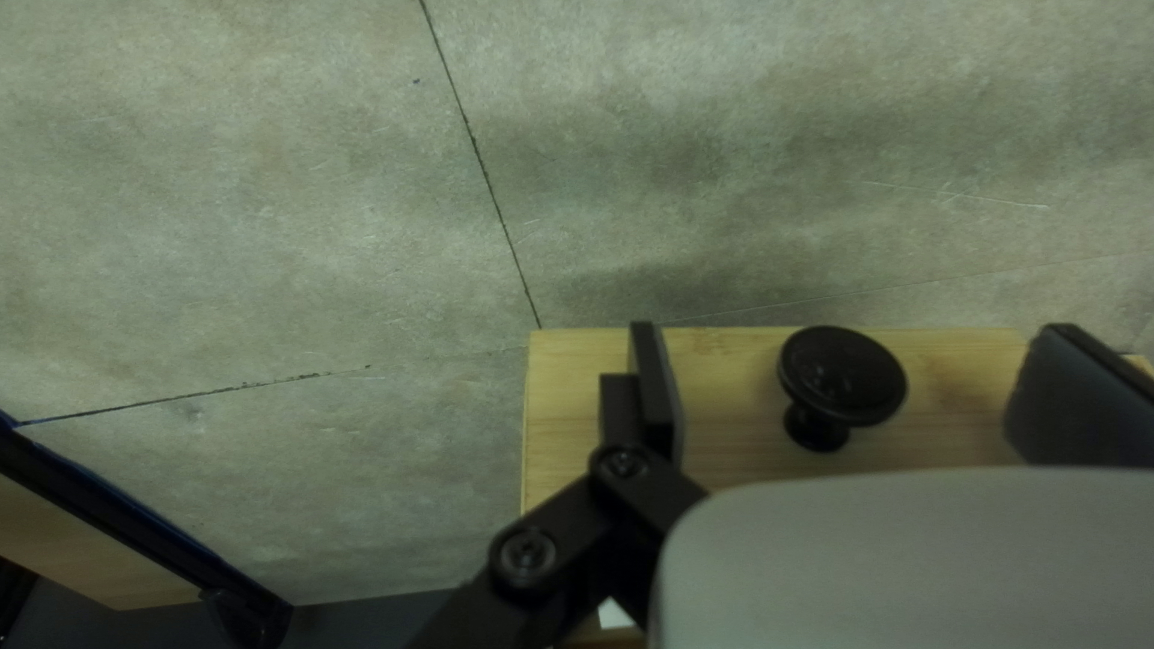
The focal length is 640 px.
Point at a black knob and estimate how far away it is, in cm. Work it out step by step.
Location: (839, 372)
Edge pixels: (801, 330), (860, 426)
Span in the image = sqrt((860 - 801)^2 + (426 - 330)^2) = 113 px
Physical span: about 2.9 cm
Distance from the camera = focal length * physical span / span in the image = 640 * 2.9 / 113 = 16.4 cm
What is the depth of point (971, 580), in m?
0.068
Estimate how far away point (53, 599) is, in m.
0.662
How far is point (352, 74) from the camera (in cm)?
22.0
